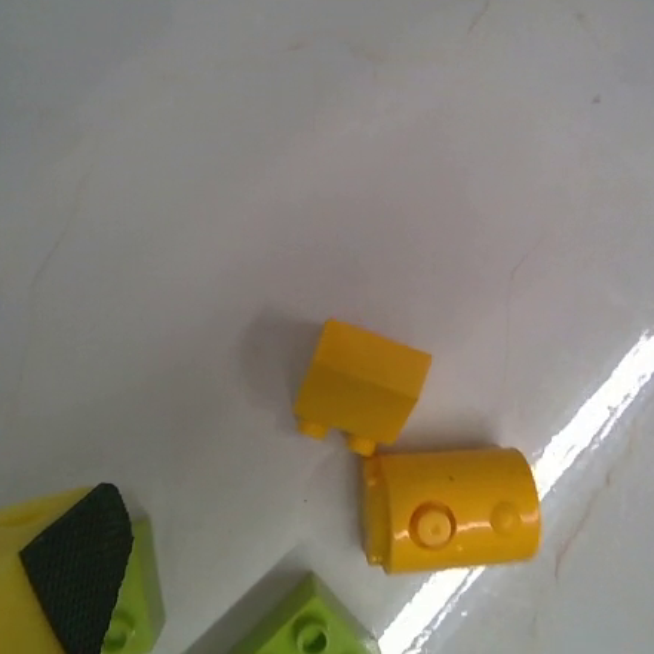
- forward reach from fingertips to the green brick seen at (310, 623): 1.4 in.
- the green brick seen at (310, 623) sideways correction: 0.9 in left.
